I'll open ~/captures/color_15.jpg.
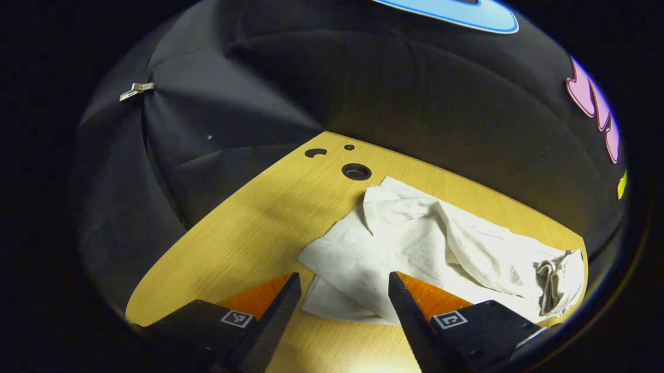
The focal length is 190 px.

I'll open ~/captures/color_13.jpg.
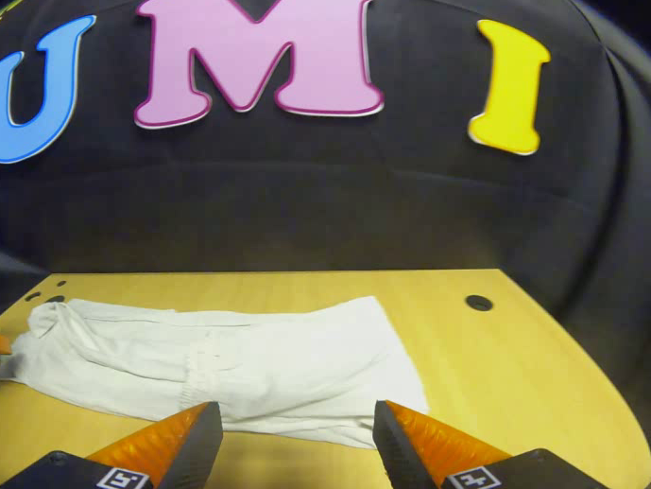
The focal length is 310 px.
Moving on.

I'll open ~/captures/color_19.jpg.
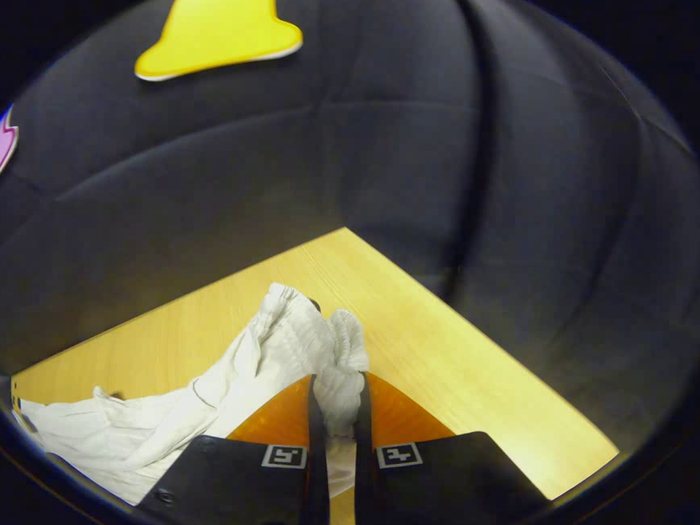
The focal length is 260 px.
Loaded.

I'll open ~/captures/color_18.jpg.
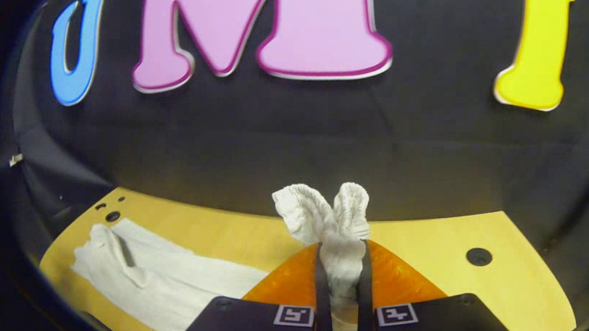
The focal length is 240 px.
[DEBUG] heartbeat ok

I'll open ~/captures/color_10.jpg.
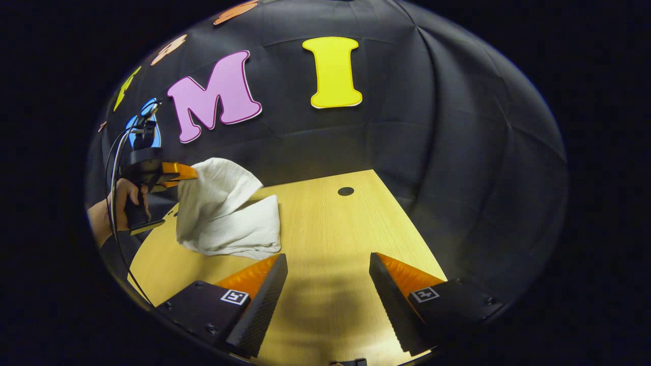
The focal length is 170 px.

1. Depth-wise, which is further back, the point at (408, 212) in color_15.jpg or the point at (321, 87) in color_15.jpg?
the point at (321, 87) in color_15.jpg
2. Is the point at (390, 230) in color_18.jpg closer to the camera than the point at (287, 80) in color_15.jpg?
no
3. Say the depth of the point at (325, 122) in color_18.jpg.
300 millimetres
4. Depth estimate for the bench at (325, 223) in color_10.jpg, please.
428 millimetres
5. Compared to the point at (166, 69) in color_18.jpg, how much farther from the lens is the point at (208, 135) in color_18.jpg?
68 millimetres
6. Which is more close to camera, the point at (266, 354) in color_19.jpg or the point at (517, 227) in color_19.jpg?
the point at (266, 354) in color_19.jpg
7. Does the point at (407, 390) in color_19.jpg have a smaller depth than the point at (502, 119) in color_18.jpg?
yes
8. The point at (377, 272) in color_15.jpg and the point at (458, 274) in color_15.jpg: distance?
102 millimetres
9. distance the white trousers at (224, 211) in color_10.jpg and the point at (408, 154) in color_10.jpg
692 millimetres
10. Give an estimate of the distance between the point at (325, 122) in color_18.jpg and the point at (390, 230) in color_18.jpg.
312 millimetres
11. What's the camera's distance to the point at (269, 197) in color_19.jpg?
286 millimetres
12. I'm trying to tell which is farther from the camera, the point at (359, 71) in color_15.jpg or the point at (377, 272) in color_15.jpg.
the point at (359, 71) in color_15.jpg
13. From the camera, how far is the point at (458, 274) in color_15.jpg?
158 millimetres
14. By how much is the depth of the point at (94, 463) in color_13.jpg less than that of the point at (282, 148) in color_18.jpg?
293 millimetres
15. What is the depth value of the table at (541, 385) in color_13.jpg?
298 millimetres
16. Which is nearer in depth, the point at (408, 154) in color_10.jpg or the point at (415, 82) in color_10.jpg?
the point at (415, 82) in color_10.jpg
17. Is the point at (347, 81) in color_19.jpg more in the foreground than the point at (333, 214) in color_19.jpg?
yes
